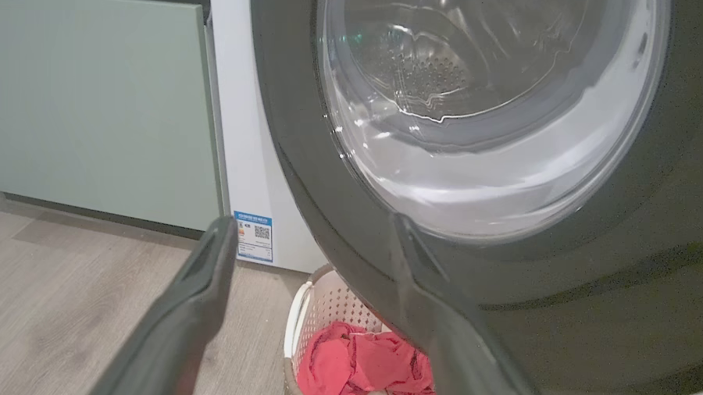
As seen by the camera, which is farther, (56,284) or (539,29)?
(56,284)

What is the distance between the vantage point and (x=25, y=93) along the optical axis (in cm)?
56.1

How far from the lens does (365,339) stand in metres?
0.546

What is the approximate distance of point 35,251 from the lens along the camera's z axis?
752mm

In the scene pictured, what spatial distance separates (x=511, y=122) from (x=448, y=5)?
16.9 centimetres

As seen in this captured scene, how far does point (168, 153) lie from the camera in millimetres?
595

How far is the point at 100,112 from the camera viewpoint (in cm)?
56.4

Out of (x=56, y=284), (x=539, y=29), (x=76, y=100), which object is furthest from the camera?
(x=56, y=284)

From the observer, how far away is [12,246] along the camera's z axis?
756 mm

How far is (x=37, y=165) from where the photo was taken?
658 millimetres

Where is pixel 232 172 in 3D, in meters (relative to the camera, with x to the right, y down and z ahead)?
(-0.189, -0.038, 0.596)

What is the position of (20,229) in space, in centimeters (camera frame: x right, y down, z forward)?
(-73.9, 7.5, 79.4)

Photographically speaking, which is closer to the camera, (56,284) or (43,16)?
(43,16)

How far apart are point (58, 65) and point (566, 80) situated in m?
0.693

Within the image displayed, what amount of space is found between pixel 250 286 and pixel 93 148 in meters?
0.365

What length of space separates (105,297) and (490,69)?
2.448 ft

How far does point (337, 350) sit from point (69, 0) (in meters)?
0.584

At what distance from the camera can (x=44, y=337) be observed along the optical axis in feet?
2.002

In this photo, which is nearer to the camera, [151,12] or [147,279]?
[151,12]

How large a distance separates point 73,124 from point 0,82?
5.25 inches

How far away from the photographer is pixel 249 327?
64.7cm

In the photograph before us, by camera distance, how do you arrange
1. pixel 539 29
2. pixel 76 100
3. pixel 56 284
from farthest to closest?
pixel 56 284, pixel 76 100, pixel 539 29

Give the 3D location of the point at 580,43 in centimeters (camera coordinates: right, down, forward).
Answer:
(25.6, -17.3, 43.7)
